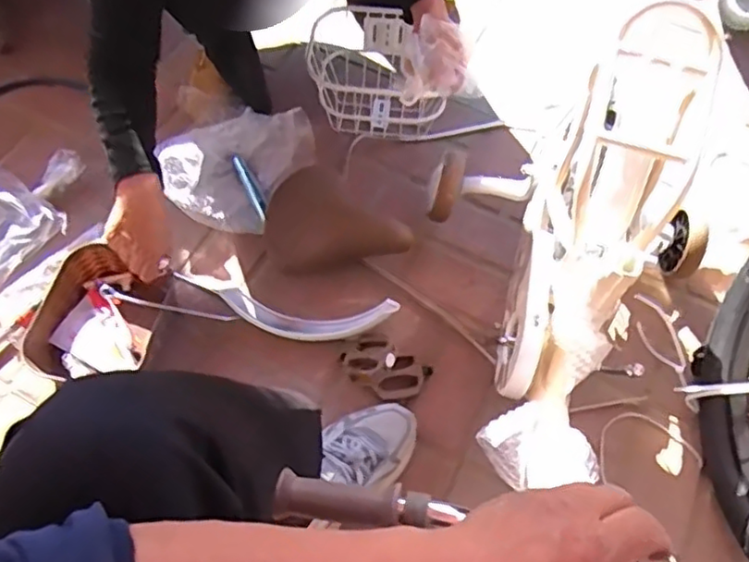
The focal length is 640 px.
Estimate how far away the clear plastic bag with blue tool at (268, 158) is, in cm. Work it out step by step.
Edge pixels: (155, 152), (315, 152)
Actual span across the line of sight ≈ 25.4 cm
Apparent span = 315 - 155 = 160 px
Distance = focal length * actual span / apparent span = 640 * 25.4 / 160 = 101.6 cm
